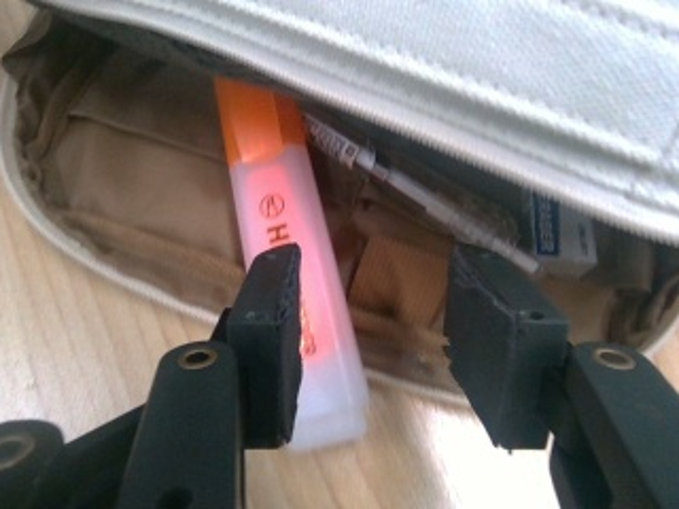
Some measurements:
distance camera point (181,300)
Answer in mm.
Estimated at 133 millimetres.
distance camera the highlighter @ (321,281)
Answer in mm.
Estimated at 101 millimetres.
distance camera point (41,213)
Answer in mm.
Estimated at 133 millimetres.
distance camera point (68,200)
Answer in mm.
Estimated at 143 millimetres.
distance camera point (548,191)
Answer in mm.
Estimated at 75 millimetres.
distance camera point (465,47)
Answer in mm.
Estimated at 74 millimetres.
